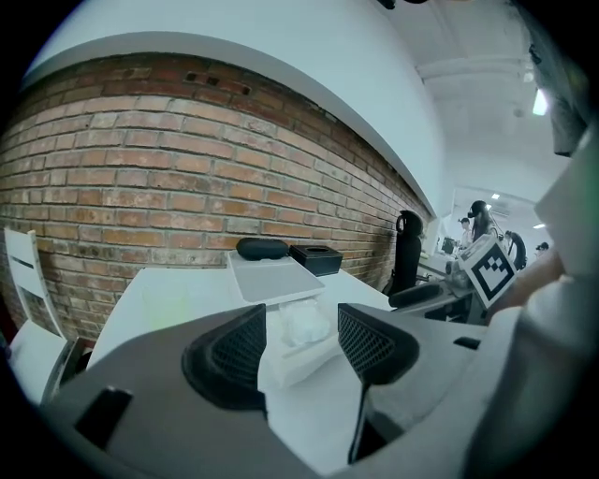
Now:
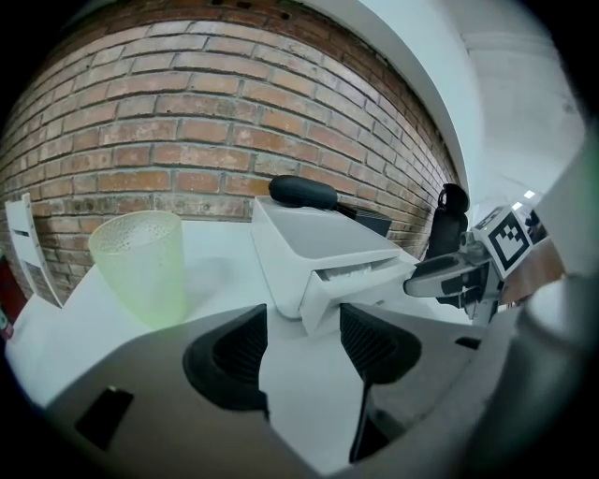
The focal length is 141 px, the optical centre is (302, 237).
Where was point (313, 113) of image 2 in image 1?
[269, 182]
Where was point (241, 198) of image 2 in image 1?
[218, 251]
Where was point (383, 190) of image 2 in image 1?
[337, 228]
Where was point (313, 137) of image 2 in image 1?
[270, 201]
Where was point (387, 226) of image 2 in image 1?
[339, 261]
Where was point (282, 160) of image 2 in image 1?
[247, 220]
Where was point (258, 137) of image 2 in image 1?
[228, 206]
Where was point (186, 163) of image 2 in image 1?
[175, 227]
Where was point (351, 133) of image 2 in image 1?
[302, 191]
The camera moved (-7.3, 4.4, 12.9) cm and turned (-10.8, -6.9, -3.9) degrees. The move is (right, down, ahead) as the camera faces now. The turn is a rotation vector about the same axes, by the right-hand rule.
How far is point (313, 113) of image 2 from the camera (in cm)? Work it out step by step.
Same point in image 1: (269, 182)
Lens distortion: too large to triangulate
Depth by eye ≈ 30.3 cm
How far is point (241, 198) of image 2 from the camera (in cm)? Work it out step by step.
Same point in image 1: (218, 251)
Lens distortion: too large to triangulate
Depth by eye ≈ 33.6 cm
